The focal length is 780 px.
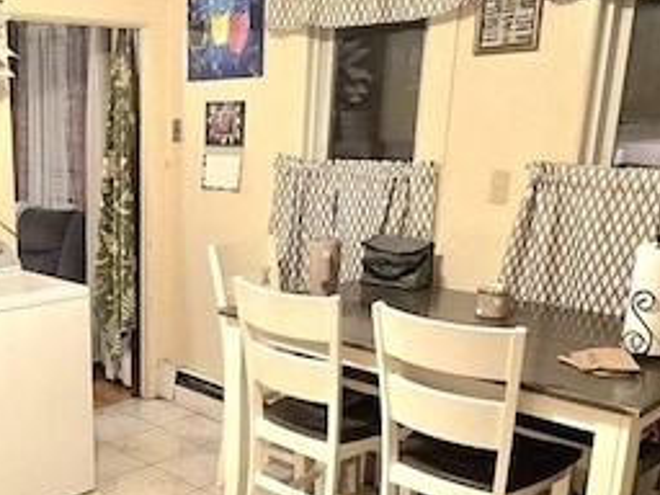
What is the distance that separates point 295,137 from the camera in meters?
3.80

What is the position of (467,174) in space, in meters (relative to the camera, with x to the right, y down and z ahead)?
(0.49, -0.26, 3.27)

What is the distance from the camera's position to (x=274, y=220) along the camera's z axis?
382cm

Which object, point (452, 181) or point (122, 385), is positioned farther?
point (122, 385)

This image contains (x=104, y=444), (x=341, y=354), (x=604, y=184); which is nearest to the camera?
(x=341, y=354)

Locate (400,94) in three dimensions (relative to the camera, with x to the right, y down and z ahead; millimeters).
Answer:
(257, -622, 3544)

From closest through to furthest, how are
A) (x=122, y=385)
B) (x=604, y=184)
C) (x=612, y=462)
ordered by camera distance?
(x=612, y=462) → (x=604, y=184) → (x=122, y=385)

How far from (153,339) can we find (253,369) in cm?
193

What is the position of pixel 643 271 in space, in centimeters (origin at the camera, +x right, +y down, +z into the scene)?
(84, 9, 246)

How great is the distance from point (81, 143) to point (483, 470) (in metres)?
3.52

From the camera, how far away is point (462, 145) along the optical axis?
3277 millimetres

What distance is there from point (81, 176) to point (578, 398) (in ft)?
12.0

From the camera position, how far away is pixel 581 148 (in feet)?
9.95

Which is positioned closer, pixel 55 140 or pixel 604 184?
pixel 604 184

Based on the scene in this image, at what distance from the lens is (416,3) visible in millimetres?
3281

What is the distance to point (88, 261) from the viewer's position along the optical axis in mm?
4702

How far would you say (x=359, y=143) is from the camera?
3.71 m

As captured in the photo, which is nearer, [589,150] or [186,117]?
[589,150]

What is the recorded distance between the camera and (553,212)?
3021 mm

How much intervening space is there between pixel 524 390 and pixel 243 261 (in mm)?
1534

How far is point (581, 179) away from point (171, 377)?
2388mm

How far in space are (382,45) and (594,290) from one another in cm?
137

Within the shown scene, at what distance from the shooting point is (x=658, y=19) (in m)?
3.00
